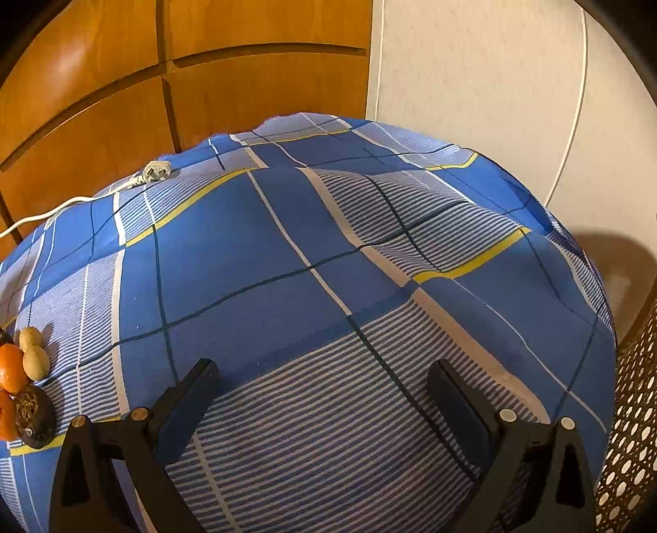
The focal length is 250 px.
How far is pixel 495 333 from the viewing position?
3.90 inches

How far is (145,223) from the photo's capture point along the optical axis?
180mm

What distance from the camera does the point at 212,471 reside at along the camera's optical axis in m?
0.075

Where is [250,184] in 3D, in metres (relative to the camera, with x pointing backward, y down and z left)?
(-0.179, -0.079, 0.057)

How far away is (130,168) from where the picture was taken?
0.944 feet

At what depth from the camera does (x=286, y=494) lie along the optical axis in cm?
7.3

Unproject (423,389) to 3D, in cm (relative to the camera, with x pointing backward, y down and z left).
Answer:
(-10.0, 4.6, -4.5)

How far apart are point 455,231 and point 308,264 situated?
4.32 inches

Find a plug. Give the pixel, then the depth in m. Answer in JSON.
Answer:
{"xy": [154, 172], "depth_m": 0.228}

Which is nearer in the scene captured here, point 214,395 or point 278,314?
point 214,395

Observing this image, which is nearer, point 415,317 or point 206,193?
point 415,317

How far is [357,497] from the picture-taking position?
7.2cm

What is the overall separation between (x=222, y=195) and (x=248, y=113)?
0.938ft

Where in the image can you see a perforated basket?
(632, 430)

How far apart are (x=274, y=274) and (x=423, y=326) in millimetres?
89

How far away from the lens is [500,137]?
0.856 ft

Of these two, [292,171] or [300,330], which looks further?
[292,171]

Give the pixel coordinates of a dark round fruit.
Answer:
[35, 416]

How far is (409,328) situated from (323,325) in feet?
0.141

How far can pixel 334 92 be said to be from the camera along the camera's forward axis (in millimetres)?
393
